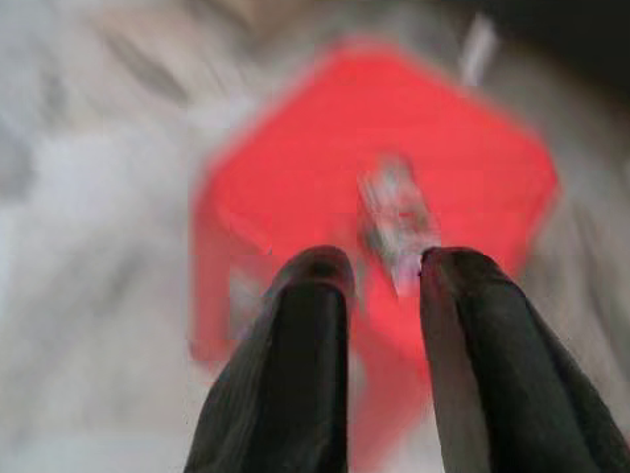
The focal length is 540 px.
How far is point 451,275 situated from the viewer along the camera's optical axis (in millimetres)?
80

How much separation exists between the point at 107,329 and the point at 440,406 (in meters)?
0.843

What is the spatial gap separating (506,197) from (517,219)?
0.95 inches

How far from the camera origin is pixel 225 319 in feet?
2.056

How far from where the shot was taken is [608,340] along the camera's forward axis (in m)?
0.868

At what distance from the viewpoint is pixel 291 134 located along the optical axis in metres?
0.482

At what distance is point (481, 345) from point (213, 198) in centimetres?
39.5

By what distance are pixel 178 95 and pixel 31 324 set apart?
19.24 inches

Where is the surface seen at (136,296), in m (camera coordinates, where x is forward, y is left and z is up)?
(0.869, 0.282, -0.095)

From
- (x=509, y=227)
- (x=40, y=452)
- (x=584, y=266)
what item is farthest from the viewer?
(x=584, y=266)

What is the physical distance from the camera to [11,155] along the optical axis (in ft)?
3.193

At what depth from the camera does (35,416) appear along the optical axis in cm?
78.3

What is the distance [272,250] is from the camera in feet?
1.393

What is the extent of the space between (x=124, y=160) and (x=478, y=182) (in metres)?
0.708

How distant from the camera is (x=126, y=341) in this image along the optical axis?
83.7 centimetres

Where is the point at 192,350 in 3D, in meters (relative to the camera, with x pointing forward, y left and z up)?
(0.834, 0.187, -0.175)

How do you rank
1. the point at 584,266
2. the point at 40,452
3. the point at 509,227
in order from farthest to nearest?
the point at 584,266, the point at 40,452, the point at 509,227

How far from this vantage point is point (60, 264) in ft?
2.911

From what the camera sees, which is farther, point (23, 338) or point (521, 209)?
point (23, 338)

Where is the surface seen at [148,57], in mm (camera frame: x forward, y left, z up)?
(1099, 336, 364)

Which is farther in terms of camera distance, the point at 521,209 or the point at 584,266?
the point at 584,266

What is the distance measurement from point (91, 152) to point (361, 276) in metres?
0.736
